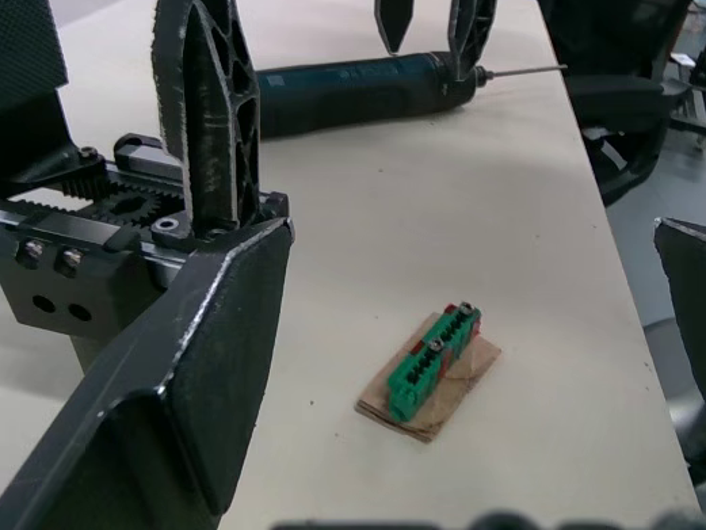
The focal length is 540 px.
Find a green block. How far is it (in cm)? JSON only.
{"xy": [412, 381], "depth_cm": 17.4}
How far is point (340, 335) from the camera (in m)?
0.201
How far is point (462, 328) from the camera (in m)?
0.190
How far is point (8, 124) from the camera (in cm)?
13.5
